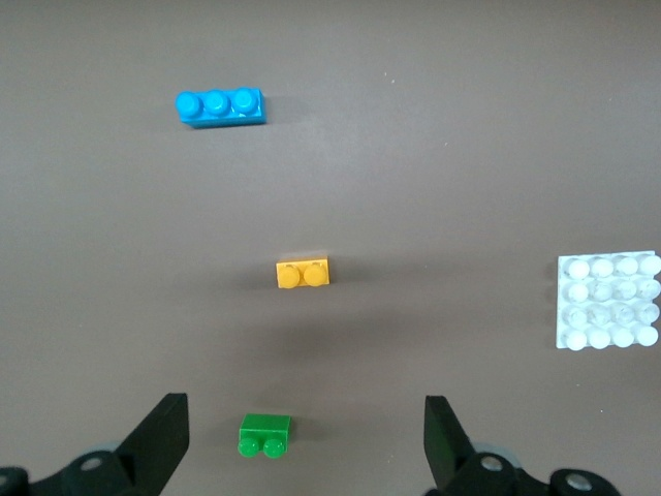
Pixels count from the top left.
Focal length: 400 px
**What vertical jog, in the gripper's frame, puts the fingertips in line with the green two-stud brick at (265, 433)? No need to be exact.**
Around 20 cm down, I think.

**how far is the hand from the yellow block at (303, 274) at the finger tips
No need to be exact.**
roughly 33 cm

**How much more forward travel do the fingers need to be level with the longer blue three-stud brick at (219, 106)? No need to be exact.**
Close to 30 cm.

**Where does the longer blue three-stud brick at (219, 106) sit laterally compared with the fingertips? No need to be exact.**
Looks like 12 cm to the left.

**Where does the green two-stud brick at (265, 433) sit laterally compared with the fingertips? No need to be exact.**
I'd say 8 cm to the left.

